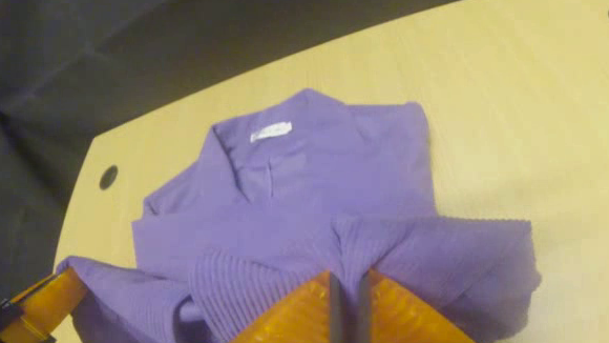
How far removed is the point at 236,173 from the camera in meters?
0.41

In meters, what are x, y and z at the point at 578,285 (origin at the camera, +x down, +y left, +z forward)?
(0.109, -0.195, 0.176)

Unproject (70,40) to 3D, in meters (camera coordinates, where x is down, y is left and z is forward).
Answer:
(-0.249, 0.455, 0.478)

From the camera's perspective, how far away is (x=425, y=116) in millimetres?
332

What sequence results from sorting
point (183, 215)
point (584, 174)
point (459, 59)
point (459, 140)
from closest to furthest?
point (584, 174) → point (459, 140) → point (459, 59) → point (183, 215)

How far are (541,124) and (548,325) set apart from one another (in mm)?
207

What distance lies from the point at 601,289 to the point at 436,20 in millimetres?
430

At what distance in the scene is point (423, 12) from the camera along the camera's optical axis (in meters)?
0.43

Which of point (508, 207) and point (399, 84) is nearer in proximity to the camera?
point (508, 207)

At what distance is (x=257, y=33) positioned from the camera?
47.1 cm

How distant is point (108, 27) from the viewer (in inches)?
17.96

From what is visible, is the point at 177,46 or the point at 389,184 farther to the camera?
the point at 177,46

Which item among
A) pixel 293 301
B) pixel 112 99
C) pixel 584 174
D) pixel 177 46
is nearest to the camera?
pixel 293 301

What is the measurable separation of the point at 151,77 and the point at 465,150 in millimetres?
545

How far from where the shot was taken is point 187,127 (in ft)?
1.77

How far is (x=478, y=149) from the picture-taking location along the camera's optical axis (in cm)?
28.2

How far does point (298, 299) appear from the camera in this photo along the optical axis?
0.410 feet

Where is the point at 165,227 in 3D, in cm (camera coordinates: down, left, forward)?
(8.5, 17.7, 40.0)

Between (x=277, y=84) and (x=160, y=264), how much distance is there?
328 mm

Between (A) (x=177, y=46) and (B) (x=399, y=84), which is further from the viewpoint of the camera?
(A) (x=177, y=46)

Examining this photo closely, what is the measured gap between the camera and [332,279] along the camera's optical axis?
141 millimetres

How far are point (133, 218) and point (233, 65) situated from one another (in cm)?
32.7

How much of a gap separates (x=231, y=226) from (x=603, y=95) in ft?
1.38
